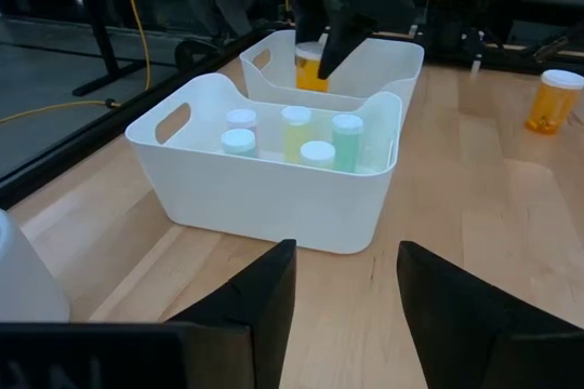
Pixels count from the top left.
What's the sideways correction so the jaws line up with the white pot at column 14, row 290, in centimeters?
16.0 centimetres to the left.
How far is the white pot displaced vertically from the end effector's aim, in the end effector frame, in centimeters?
4.7 centimetres down.
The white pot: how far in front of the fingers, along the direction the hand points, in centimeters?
Around 4.9 centimetres.
